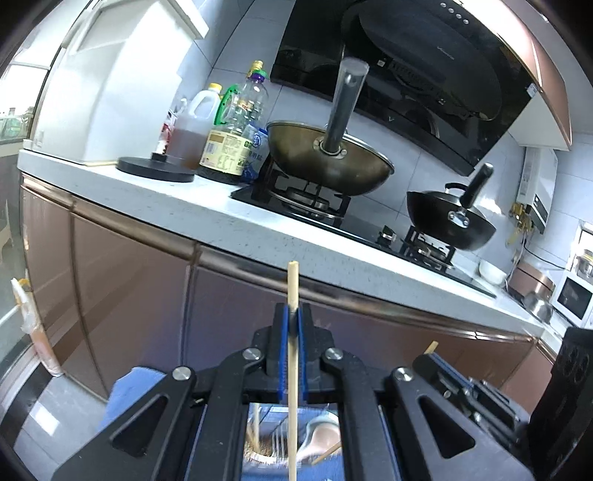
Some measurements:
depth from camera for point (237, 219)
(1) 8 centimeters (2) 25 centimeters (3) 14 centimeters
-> (2) 25 centimeters
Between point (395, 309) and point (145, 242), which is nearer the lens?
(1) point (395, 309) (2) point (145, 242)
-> (2) point (145, 242)
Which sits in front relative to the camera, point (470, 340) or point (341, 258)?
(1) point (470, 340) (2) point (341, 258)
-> (2) point (341, 258)
